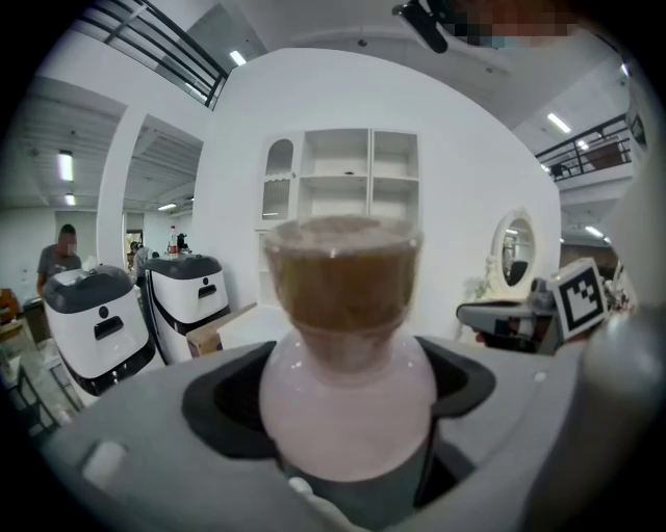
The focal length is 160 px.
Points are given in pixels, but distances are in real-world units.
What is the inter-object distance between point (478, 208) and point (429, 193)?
0.387 metres

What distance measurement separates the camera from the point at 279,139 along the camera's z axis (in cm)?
81.0

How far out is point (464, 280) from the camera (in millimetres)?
919

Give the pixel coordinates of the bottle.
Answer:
(344,399)

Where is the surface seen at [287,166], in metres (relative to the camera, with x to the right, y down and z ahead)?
(-0.294, -0.610, 0.845)

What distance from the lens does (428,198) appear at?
2.884 ft

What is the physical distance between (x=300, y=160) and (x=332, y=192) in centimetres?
29.3

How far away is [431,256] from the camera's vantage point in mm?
936

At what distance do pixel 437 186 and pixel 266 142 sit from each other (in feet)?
3.775

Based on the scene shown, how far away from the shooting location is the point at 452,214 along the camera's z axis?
2.854 ft

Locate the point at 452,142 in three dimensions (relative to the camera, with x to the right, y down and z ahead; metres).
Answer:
(0.816, -0.869, 0.779)

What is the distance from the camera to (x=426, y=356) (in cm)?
7.6

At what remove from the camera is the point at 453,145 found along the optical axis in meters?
0.782

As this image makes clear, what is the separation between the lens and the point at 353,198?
3.209 feet

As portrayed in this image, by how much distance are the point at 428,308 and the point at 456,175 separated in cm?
94.0
